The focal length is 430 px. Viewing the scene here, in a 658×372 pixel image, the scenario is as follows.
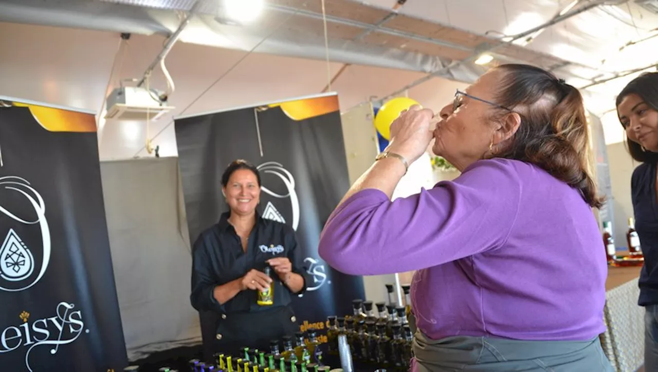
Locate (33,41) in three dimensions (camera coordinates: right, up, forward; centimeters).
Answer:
(-296, 145, 435)

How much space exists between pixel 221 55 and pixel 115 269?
2785 millimetres

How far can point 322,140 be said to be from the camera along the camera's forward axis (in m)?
3.30

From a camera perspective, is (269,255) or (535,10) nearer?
(269,255)

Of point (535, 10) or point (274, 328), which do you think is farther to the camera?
point (535, 10)

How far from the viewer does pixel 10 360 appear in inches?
85.7

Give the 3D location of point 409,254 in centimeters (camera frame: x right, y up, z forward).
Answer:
(14, -12, 73)

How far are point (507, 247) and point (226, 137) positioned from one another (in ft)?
8.74

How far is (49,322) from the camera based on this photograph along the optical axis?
2318 millimetres

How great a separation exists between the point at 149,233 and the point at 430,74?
390 centimetres

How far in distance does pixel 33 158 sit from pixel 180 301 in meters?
2.06

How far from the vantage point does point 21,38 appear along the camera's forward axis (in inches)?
169

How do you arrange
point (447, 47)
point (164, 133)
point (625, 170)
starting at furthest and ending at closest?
point (625, 170), point (164, 133), point (447, 47)

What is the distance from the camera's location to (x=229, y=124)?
3.18 metres

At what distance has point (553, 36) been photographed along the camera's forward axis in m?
5.48

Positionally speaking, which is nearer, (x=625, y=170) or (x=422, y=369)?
(x=422, y=369)

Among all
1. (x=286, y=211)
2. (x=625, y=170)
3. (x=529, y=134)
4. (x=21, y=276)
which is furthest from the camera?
(x=625, y=170)

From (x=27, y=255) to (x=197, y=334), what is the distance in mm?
2106

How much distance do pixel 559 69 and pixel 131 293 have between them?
6399 mm

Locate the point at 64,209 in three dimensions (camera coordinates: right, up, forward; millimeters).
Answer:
(-1510, -132, 2482)

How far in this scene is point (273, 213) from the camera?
3111mm

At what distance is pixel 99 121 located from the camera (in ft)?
17.4

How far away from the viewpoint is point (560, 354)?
778 millimetres
